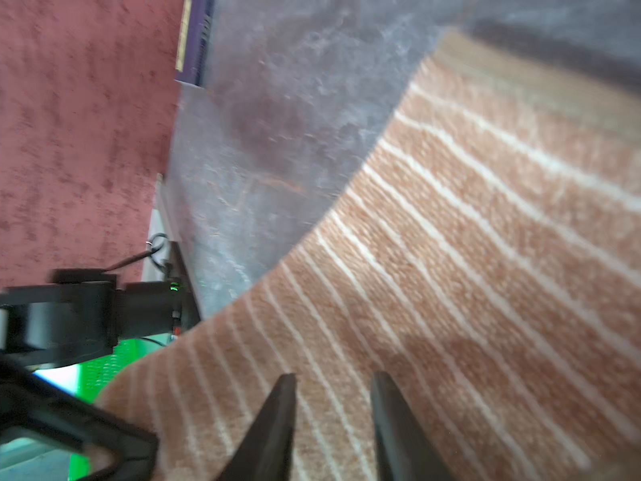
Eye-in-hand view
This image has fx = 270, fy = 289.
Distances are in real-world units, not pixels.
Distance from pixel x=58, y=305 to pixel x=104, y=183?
Just about 35.9 centimeters.
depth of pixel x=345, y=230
Roughly 13.6 centimeters from the viewpoint.
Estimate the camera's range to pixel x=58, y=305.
It's about 25.9 centimeters away.
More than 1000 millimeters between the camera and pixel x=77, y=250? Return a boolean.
false
